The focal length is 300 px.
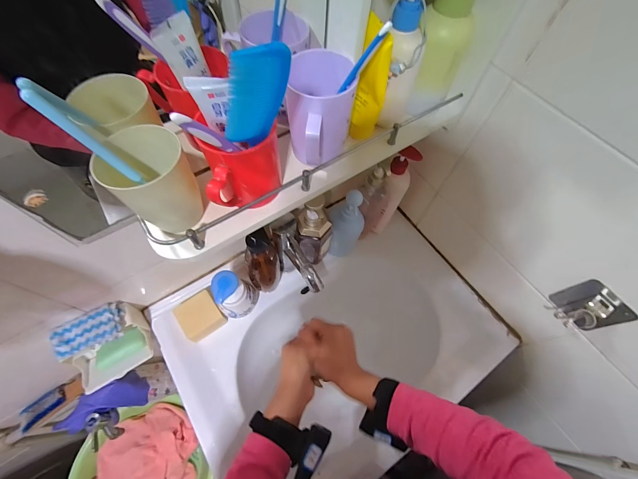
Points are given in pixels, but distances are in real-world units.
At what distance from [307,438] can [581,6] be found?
1.937 ft

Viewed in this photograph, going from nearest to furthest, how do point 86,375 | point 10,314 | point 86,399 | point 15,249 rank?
1. point 15,249
2. point 10,314
3. point 86,375
4. point 86,399

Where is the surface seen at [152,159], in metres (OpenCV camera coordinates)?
(-0.185, -0.089, 0.327)

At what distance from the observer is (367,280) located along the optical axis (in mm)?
799

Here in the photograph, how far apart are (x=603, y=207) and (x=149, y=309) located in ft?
2.510

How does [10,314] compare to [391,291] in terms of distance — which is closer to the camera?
[10,314]

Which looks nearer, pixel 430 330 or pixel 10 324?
pixel 10 324

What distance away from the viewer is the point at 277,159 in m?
0.357

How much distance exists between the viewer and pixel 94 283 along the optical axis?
1.568 ft

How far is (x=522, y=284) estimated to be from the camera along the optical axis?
1.845ft

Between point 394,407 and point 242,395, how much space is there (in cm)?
31.7

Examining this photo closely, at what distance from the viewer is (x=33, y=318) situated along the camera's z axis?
439mm

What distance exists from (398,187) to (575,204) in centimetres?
27.2

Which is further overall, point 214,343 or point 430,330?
point 430,330

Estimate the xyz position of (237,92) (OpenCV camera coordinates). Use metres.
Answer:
(-0.059, -0.107, 0.213)

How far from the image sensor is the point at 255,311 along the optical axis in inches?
25.31

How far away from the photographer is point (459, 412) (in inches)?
14.83

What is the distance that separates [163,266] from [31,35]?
475mm

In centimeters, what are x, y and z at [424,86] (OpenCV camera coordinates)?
(14.3, -21.0, 40.0)

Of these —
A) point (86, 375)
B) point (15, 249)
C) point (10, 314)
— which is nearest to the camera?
point (15, 249)

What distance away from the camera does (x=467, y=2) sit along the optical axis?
0.341 metres

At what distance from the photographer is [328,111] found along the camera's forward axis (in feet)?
1.062

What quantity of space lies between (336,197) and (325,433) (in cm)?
48.6
